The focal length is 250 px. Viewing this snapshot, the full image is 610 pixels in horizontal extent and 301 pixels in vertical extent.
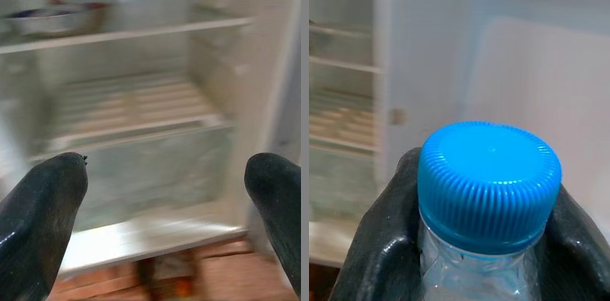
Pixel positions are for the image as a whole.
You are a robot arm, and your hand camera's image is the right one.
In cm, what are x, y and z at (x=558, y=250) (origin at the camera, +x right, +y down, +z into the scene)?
(2.4, 2.4, 6.2)

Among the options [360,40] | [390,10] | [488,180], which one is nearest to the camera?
[488,180]

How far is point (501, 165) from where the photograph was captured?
5.9 cm

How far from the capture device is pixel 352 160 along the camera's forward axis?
0.502m

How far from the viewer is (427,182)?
0.192 feet

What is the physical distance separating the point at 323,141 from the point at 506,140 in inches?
19.84

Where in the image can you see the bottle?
[486,208]

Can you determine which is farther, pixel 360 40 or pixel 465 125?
pixel 360 40

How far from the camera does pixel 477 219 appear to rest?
0.178 ft

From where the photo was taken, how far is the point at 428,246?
0.206 feet

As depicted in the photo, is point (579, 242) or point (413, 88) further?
point (413, 88)

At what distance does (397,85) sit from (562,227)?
6.61 inches

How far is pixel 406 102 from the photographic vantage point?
0.210m

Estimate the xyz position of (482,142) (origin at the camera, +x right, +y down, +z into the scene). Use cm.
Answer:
(0.6, -0.2, 6.5)

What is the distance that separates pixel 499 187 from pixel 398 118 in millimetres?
173

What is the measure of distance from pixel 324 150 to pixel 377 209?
1.622 ft

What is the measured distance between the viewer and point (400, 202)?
64 mm

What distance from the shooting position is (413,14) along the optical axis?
0.174 m
